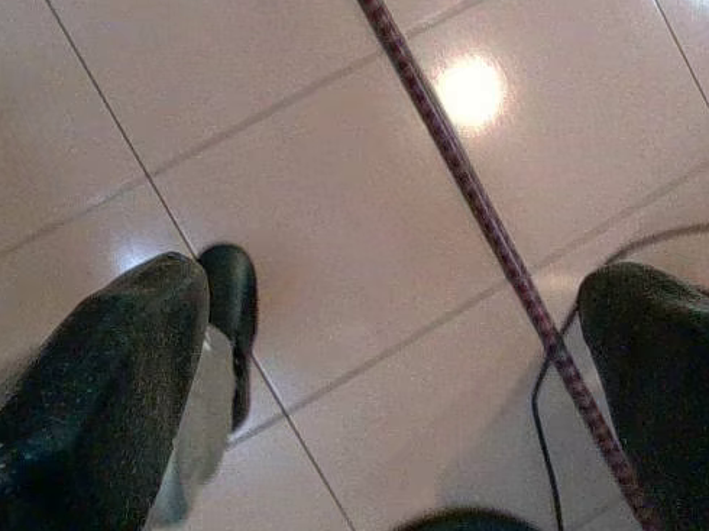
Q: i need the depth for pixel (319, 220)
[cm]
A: around 65.2 cm
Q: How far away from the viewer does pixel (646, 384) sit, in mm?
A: around 83 mm
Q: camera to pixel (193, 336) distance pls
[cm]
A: around 8.9 cm
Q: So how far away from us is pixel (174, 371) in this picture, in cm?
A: around 8.2 cm
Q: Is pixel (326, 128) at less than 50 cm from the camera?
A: no
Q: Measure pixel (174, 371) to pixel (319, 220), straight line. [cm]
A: around 57.4 cm
